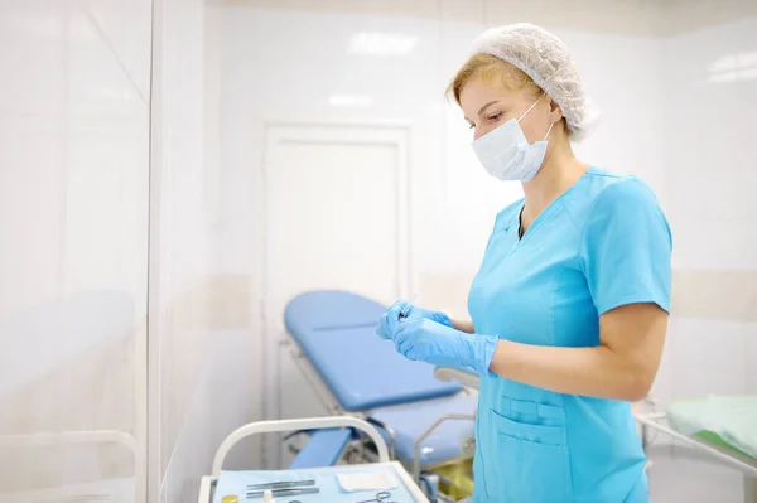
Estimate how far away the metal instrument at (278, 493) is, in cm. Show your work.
Edge pixels: (246, 494), (319, 490)
Real span ≈ 16.7 cm
Span in pixels = √((319 − 246)² + (494 − 490)²) = 73 px
Focal length ≈ 550 px
Depth = focal length × real span / span in pixels = 550 × 16.7 / 73 = 125.8 cm
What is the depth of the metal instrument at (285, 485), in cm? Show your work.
Edge pixels: (247, 486), (315, 482)
Real span ≈ 16.0 cm
Span in pixels = √((315 − 247)² + (486 − 482)²) = 68 px
Depth = focal length × real span / span in pixels = 550 × 16.0 / 68 = 129.4 cm
